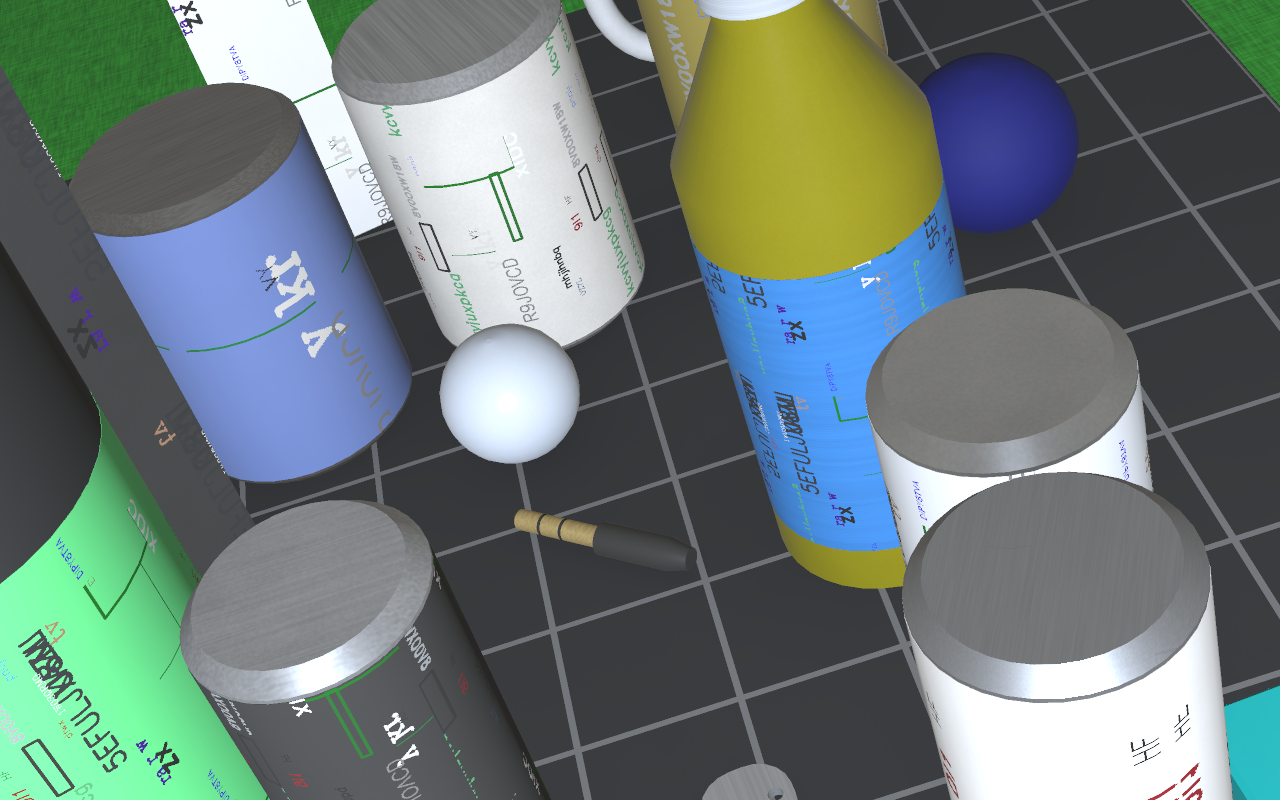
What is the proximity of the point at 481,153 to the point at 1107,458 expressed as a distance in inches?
10.54

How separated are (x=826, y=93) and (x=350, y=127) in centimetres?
29.8

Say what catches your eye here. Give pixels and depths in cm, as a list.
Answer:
- can (247, 279): 56.6 cm

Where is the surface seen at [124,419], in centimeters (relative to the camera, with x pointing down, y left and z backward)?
(0.5, 13.4, -50.2)

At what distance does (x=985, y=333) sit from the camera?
0.38 metres

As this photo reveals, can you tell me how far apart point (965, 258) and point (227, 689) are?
32.4cm

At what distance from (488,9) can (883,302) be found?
192mm

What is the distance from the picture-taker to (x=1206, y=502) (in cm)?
51.4

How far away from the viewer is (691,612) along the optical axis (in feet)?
1.75

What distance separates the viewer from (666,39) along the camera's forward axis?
60.2 cm

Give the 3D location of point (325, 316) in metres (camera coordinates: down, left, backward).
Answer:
(-0.025, 0.096, -0.588)

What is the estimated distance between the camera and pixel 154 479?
51.5 centimetres

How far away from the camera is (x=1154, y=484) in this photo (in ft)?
1.72

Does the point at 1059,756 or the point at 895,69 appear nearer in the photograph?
the point at 1059,756

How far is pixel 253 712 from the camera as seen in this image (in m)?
0.37

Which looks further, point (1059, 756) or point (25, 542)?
point (25, 542)

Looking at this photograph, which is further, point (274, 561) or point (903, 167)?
point (903, 167)

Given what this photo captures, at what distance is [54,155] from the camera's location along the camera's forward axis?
2.53m
